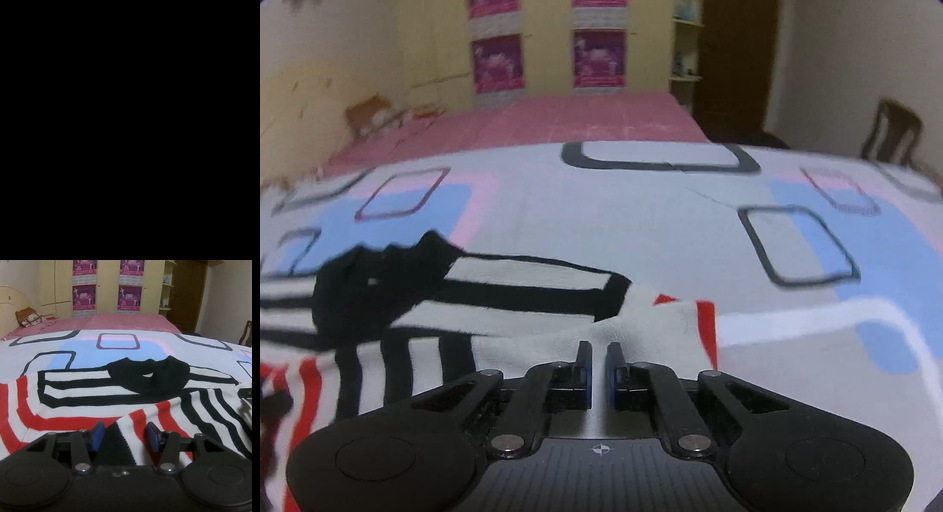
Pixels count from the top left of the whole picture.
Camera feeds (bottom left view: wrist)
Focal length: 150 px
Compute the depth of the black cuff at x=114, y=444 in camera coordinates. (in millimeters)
131 mm
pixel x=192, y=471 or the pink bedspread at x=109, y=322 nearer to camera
Pixel x=192, y=471
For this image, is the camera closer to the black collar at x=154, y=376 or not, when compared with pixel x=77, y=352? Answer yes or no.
Yes
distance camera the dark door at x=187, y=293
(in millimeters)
2405 mm
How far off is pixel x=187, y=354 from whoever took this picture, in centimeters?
33.1 cm
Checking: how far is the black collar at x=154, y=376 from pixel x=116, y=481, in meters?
0.201 m
